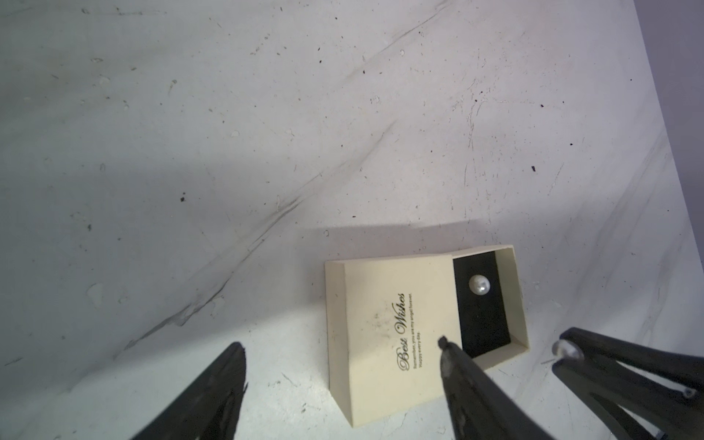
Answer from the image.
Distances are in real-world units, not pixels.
Going straight from point (355, 414) to point (538, 359) covers 208 mm.
From the lens, point (355, 414) is about 129 mm away.
From where the picture was taken, point (538, 359) is about 234 mm away.
Point (184, 202) lies at roughly 143 mm from the camera.
The scene depth at point (363, 356) is 135 mm.
Between point (220, 66) and point (595, 395), the distance is 294 mm.
In the comparison between point (595, 395) and point (551, 176), the closer to the camera is point (595, 395).
Point (220, 66) appears at a camera distance of 160 mm.
